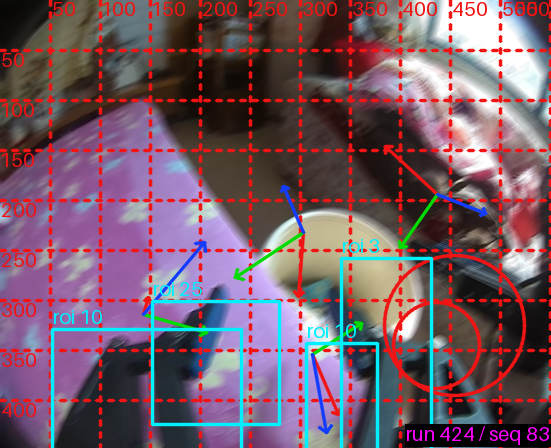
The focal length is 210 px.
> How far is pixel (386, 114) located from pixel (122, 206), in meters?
around 0.580 m
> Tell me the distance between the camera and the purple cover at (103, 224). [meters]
around 0.183 m
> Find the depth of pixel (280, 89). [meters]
around 1.232 m
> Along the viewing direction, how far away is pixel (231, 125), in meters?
around 1.195 m
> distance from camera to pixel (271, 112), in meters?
around 1.387 m
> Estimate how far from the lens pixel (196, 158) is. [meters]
around 1.036 m
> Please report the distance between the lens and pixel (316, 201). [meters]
around 0.872 m
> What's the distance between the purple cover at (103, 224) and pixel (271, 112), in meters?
around 1.515 m
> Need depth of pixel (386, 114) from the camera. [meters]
around 0.417 m
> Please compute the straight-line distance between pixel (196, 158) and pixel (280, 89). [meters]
around 0.799 m
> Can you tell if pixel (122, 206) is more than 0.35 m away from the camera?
no
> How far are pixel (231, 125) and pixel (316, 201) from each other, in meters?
around 0.791 m
